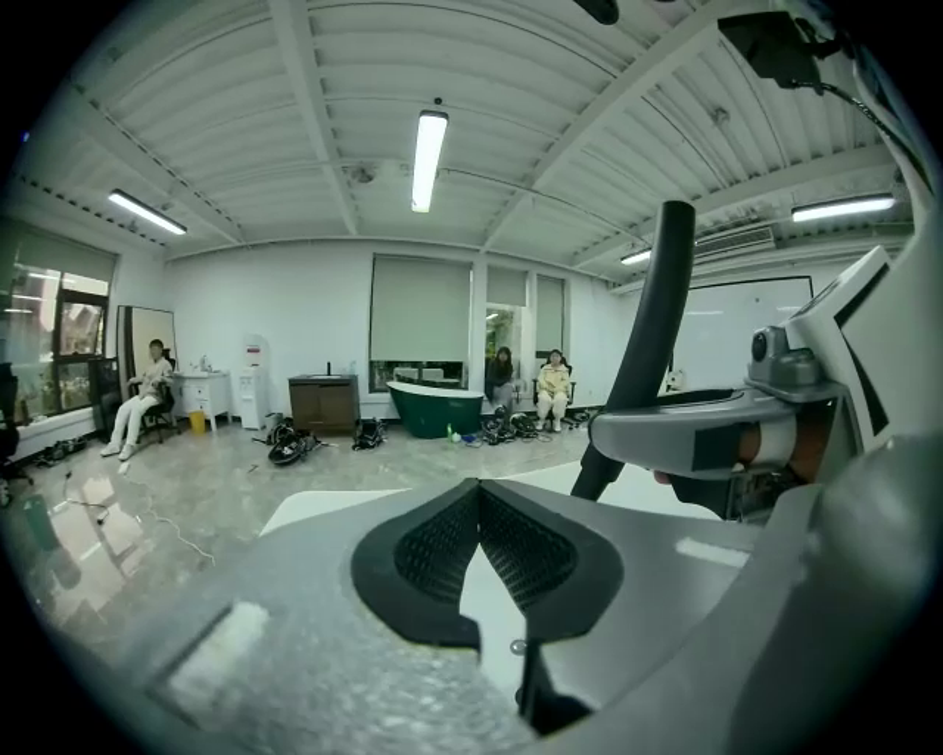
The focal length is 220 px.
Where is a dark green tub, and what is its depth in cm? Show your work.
Pixel: (435, 406)
Opposite edges: (396, 408), (478, 418)
Apparent size = sqrt((478 - 396)**2 + (418 - 408)**2) = 83 px
Real size ~ 100.3 cm
Depth = focal length * real size / apparent size = 220 * 100.3 / 83 = 265.9 cm
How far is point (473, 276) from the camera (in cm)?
323.9
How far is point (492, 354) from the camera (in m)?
3.520
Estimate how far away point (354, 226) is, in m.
2.241
